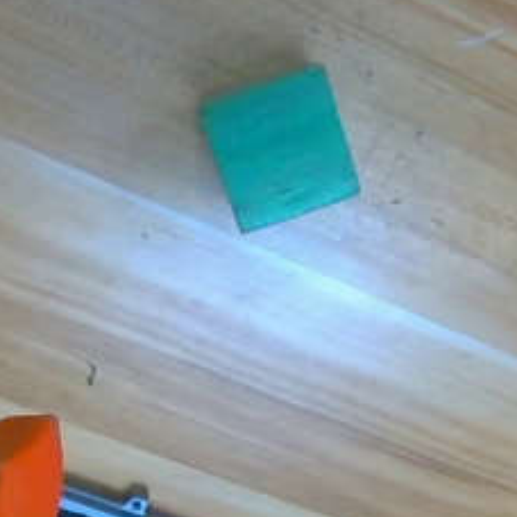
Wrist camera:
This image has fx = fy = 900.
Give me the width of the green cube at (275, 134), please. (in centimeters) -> 3.8
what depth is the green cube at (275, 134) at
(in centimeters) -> 26.9
